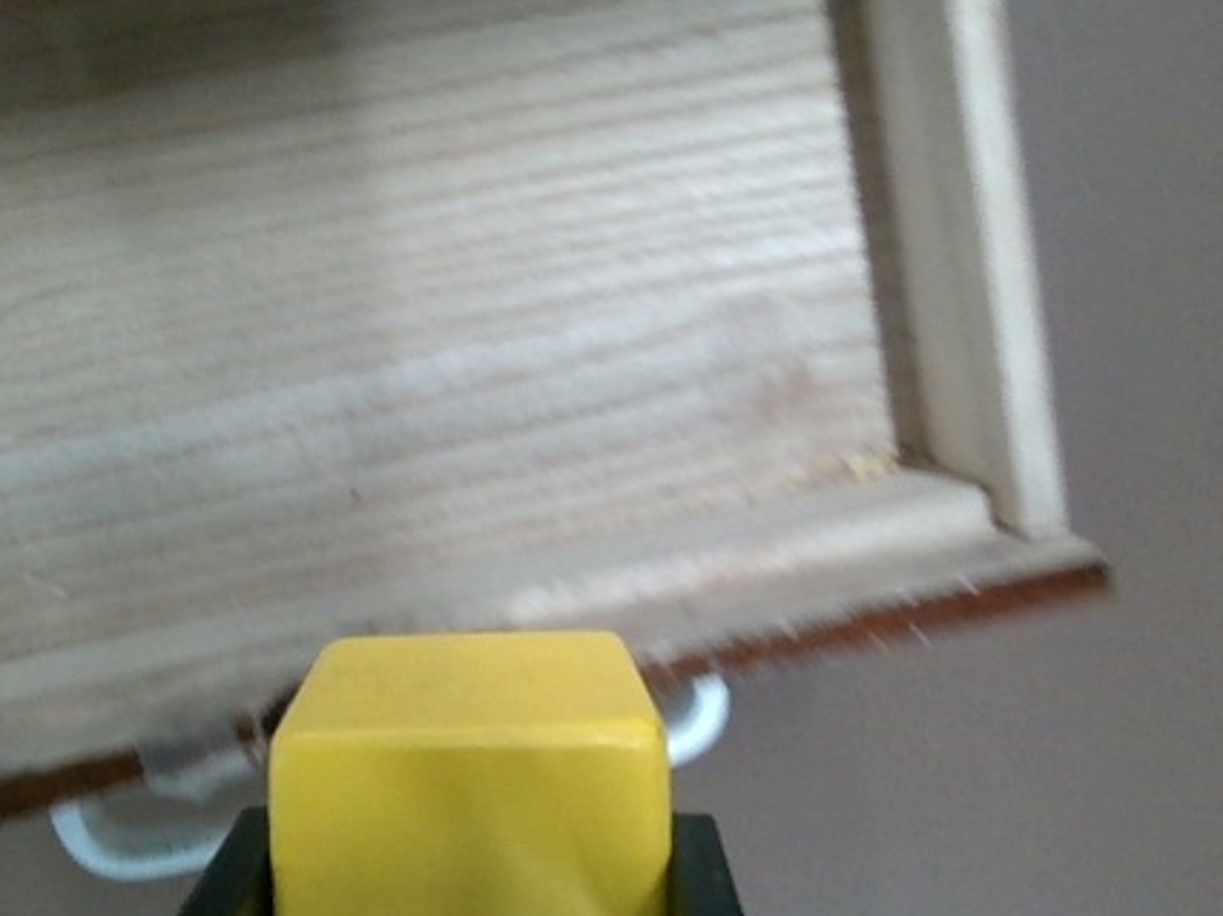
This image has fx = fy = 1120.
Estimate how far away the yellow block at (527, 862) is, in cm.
14.0
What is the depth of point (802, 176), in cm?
28.0
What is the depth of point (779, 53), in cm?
27.5
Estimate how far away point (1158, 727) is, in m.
0.427
